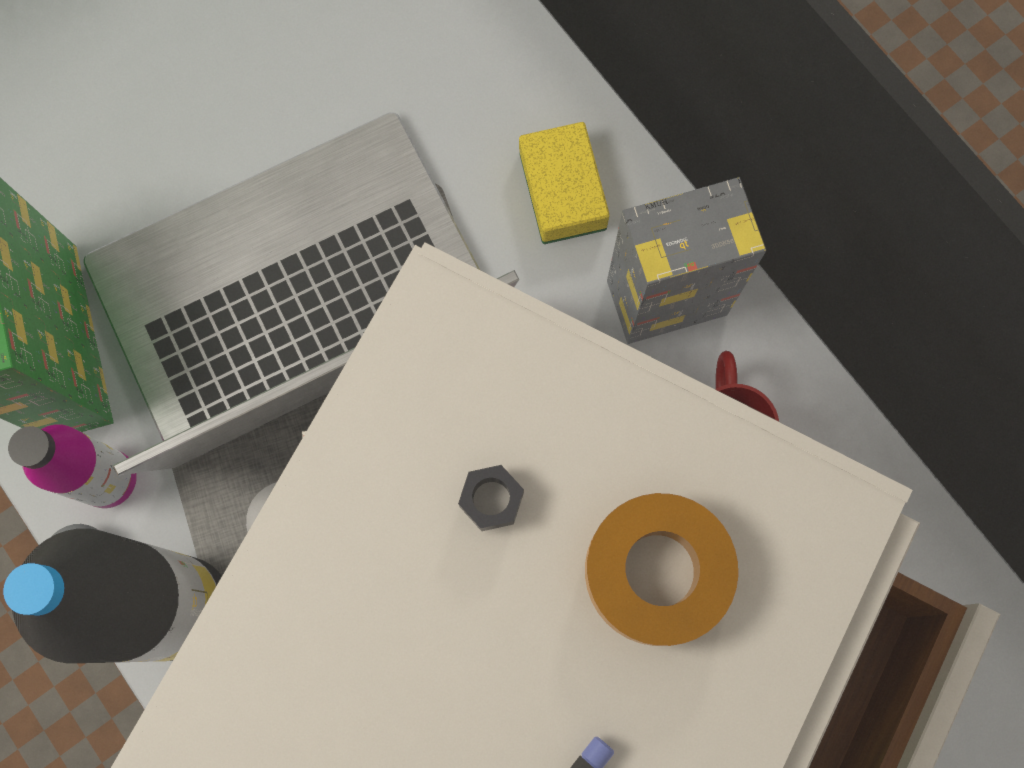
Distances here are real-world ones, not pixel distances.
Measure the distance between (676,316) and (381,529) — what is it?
52.8cm

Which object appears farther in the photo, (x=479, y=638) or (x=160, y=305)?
(x=160, y=305)

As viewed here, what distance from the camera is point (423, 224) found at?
3.467ft

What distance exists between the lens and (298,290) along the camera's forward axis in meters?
1.043

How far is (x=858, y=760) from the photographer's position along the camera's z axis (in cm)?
65.1

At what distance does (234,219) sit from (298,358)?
0.146m

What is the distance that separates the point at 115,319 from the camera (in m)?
1.040

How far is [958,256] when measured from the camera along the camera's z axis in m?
0.980

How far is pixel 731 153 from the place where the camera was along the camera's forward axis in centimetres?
124.3

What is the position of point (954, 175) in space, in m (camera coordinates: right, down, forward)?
(0.346, -0.163, 0.911)

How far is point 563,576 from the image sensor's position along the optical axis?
51.7 centimetres

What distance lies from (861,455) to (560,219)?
0.336m

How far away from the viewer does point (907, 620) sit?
2.273 ft

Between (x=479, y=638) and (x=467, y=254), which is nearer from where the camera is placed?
(x=479, y=638)

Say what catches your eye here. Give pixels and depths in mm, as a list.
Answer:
- nut (484, 478): 514 mm

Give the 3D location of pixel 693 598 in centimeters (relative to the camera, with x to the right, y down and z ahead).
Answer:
(7.7, 9.1, 49.6)

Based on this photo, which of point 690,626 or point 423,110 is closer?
point 690,626

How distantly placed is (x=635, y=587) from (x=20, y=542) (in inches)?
65.81
